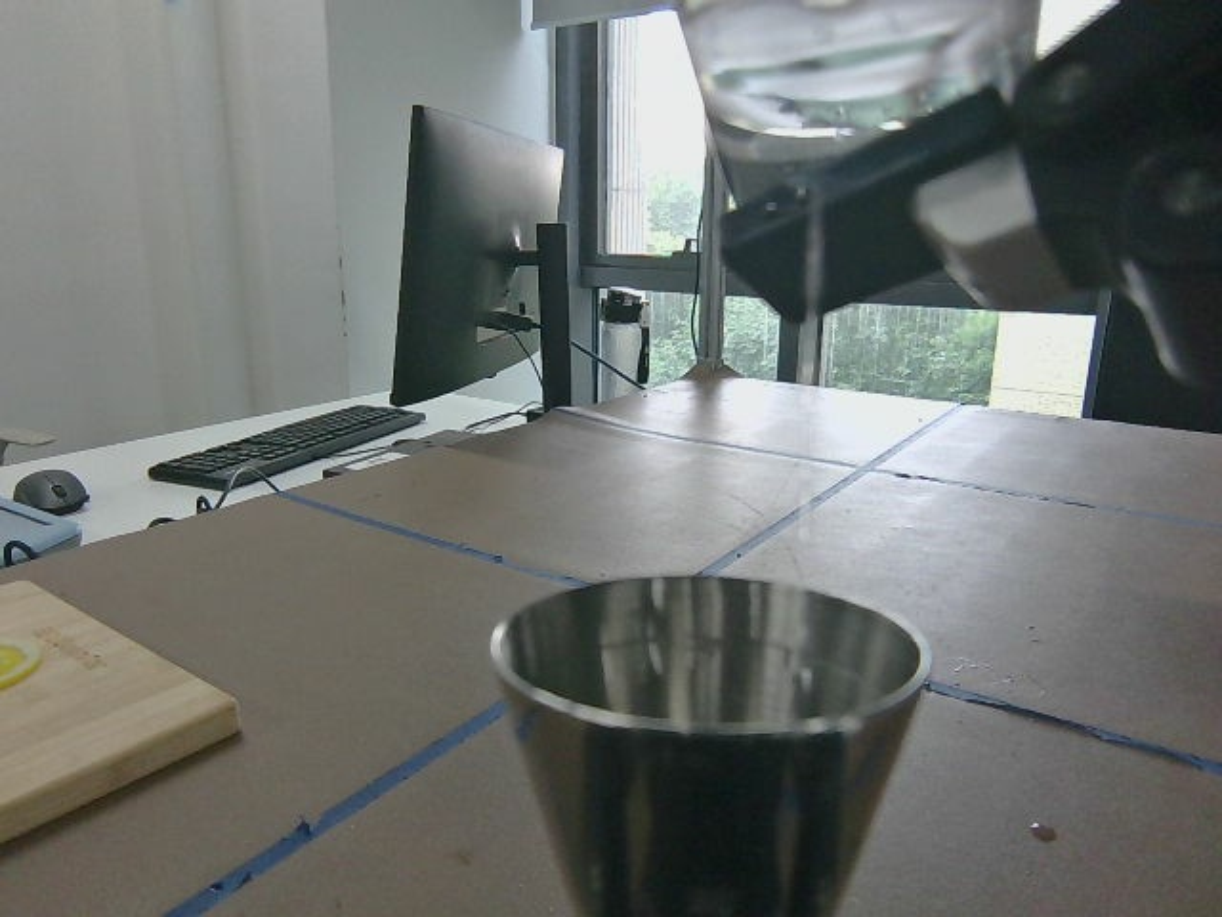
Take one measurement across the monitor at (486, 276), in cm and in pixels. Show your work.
Actual size ~ 30.7 cm
Endpoints: (480, 379), (496, 131)
Apparent size = sqrt((496 - 480)**2 + (379 - 131)**2) = 249 px
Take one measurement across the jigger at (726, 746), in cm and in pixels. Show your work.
Actual size ~ 7.5 cm
Endpoints: (522, 746), (898, 746)
Apparent size = 898 - 522 = 376 px
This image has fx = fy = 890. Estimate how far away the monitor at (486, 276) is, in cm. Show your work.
Depth = focal length * actual size / apparent size = 890 * 30.7 / 249 = 109.7 cm
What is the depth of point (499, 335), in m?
1.207
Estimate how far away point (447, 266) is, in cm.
101.6
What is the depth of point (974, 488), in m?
0.832
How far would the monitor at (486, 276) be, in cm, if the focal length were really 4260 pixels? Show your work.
Depth = focal length * actual size / apparent size = 4260 * 30.7 / 249 = 525.2 cm
